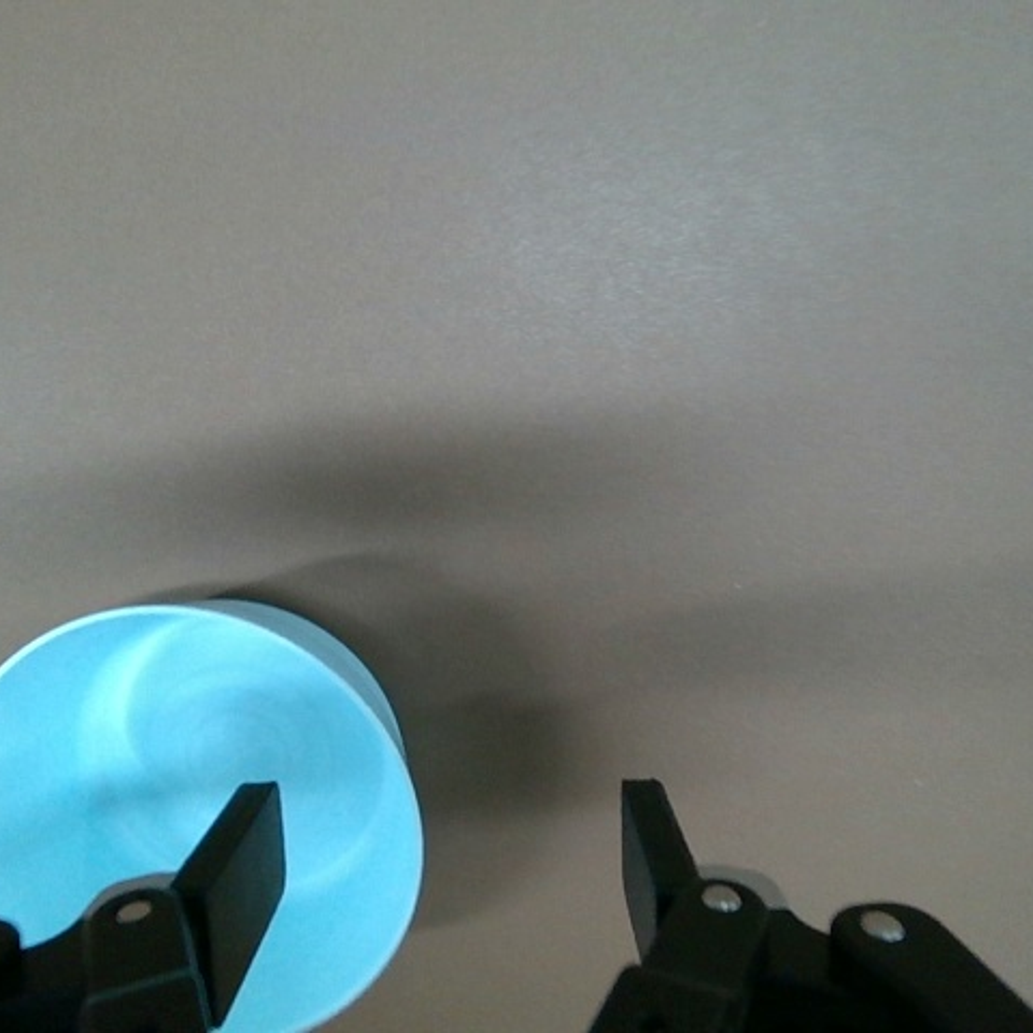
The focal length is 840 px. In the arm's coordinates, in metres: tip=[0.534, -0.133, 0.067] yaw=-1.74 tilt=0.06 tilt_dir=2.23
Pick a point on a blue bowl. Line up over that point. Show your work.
Blue bowl: pixel (179, 818)
Where the gripper would land: (478, 679)
Error right in the picture ≈ -0.089 m
Error up in the picture ≈ -0.042 m
Picture right, in the arm's axes = (cos(yaw), sin(yaw)) = (cos(-1.74), sin(-1.74)) = (-0.168, -0.986)
Picture up, in the arm's axes = (-sin(yaw), cos(yaw)) = (0.986, -0.168)
Move = error right · picture right + error up · picture up = -0.089 · (-0.168, -0.986) + (-0.042) · (0.986, -0.168) = (-0.026, 0.095) m
Goal = tip + move = (0.534, -0.133) + (-0.026, 0.095) = (0.508, -0.038) m
Distance to move = √((-0.026)² + 0.095²) = 0.098 m
Already lined up (within 0.02 m)? 0.098 ≥ 0.02, so no
